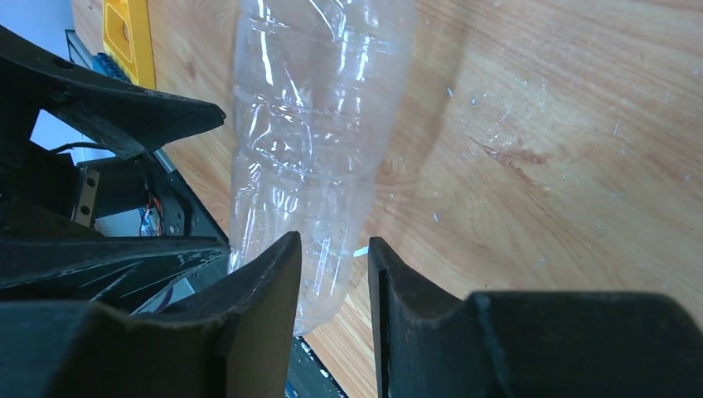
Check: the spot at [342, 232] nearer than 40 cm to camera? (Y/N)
Y
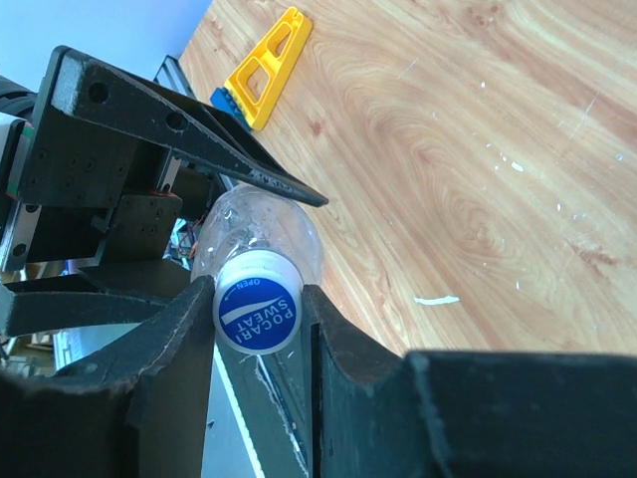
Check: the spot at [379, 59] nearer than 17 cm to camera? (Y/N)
N
